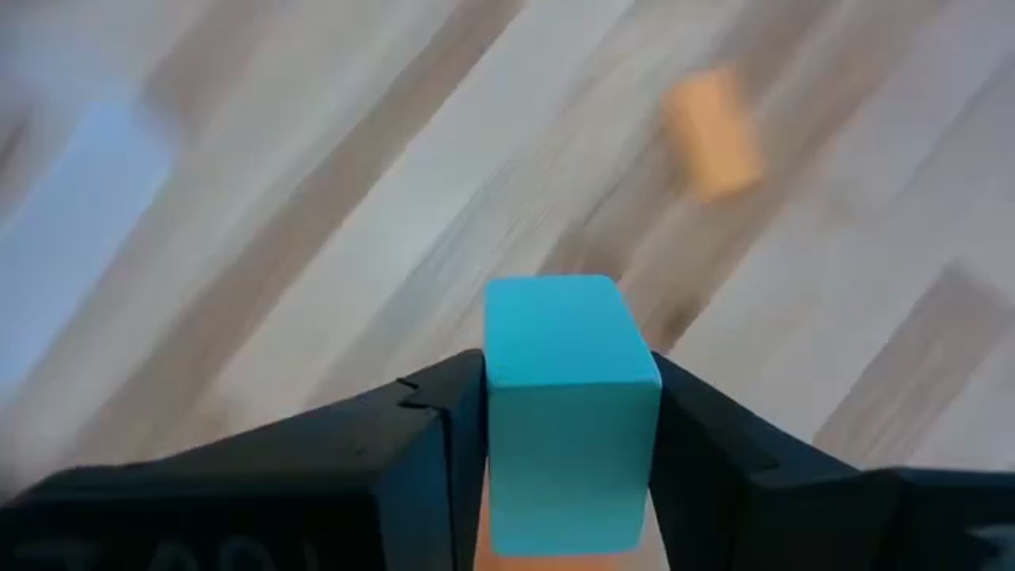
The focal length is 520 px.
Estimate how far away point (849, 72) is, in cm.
28.0
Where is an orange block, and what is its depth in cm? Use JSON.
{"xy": [709, 126], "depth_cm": 27.0}
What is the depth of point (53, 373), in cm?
26.9
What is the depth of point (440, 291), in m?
0.274
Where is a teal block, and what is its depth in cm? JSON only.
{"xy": [573, 373], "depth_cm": 8.9}
